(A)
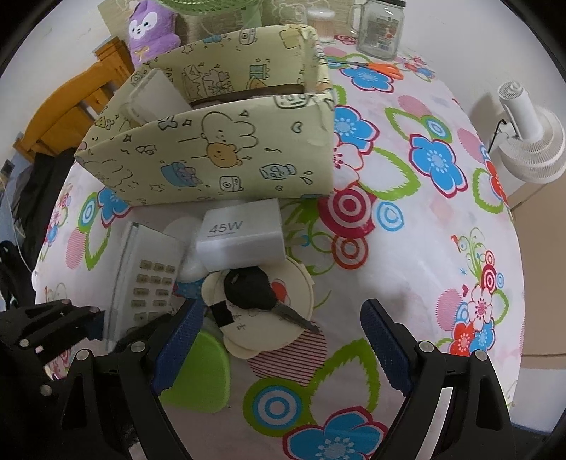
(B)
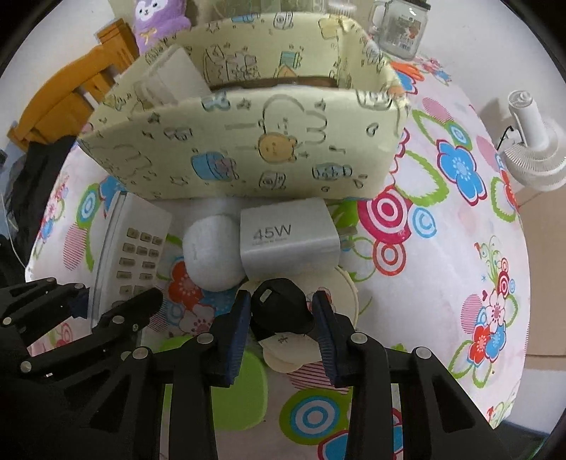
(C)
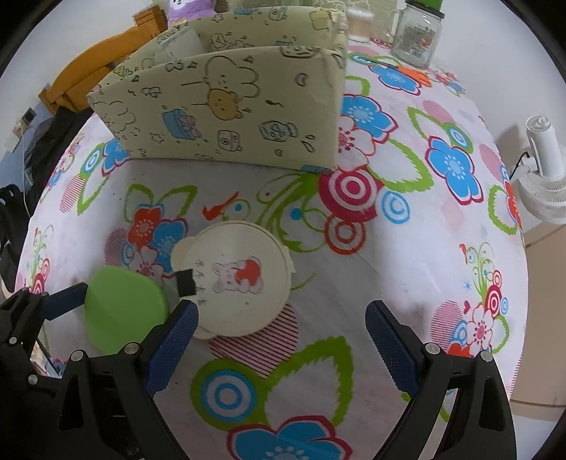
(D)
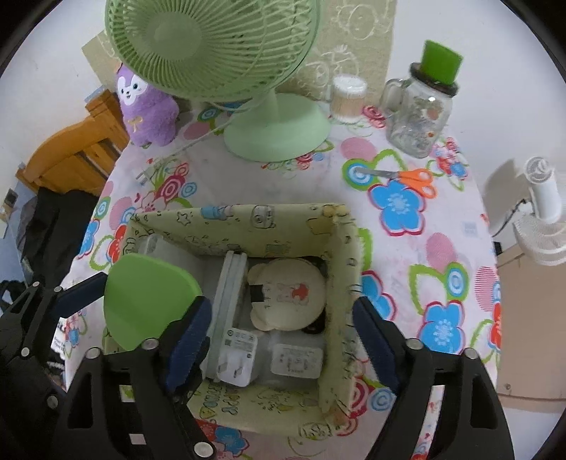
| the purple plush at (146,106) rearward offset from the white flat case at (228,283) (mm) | 86 |
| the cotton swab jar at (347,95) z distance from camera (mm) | 270 |
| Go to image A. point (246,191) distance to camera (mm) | 163 |
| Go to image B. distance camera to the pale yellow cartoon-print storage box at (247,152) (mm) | 107 |
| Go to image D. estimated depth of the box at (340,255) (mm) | 156 |
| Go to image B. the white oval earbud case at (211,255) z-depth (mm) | 139 |
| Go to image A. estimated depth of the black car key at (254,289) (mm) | 147 |
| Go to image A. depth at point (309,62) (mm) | 136 |
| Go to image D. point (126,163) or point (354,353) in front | point (354,353) |
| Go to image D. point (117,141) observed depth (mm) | 397 |
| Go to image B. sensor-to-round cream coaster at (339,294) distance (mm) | 139 |
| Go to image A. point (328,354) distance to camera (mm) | 141 |
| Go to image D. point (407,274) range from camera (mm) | 221 |
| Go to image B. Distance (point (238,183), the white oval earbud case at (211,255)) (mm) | 51 |
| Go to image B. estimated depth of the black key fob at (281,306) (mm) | 118 |
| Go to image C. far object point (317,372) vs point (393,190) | point (393,190) |
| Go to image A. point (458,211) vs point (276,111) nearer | point (276,111) |
